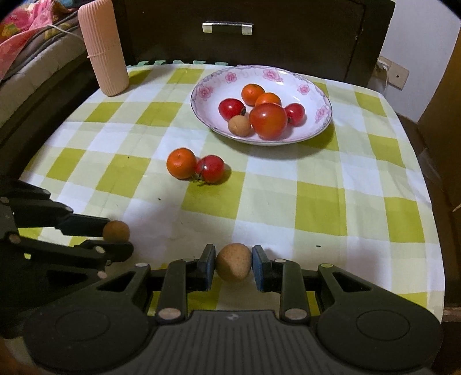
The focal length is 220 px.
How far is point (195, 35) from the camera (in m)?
0.31
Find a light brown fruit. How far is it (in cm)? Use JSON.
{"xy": [233, 262], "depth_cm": 12.7}
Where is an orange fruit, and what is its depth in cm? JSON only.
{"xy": [181, 162], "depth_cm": 20.5}
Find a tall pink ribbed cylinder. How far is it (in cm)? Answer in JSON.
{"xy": [104, 48], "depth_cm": 22.3}
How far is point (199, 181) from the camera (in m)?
0.22
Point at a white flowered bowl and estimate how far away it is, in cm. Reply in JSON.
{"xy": [313, 92], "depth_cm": 26.0}
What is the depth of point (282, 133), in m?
0.22
